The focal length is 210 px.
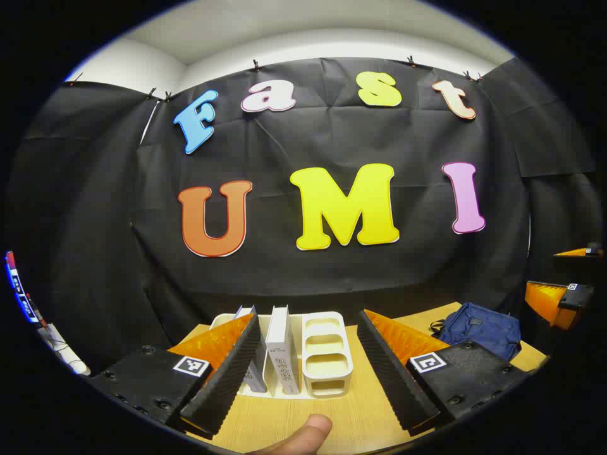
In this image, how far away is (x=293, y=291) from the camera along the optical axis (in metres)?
0.600

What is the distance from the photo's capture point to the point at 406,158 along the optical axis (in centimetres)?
57.8

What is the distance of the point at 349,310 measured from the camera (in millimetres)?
598

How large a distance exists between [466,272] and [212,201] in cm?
98.5

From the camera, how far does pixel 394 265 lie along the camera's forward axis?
59.4cm

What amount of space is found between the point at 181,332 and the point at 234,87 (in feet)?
3.934

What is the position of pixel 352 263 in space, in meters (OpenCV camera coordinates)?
(0.152, 0.126, 0.597)

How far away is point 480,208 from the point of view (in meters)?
0.526

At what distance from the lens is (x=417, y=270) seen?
0.584m

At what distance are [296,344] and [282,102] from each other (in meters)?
0.882

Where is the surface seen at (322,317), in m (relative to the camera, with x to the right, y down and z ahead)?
(0.044, 0.243, 0.428)

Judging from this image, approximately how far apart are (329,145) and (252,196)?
12.18 inches

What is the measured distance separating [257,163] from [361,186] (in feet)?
1.133

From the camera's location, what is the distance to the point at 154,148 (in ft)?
2.005

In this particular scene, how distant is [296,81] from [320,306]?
966 millimetres

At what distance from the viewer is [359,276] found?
59.6cm

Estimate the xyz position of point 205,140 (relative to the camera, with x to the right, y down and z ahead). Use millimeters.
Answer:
(-365, -365, 611)

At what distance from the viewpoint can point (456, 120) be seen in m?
0.505
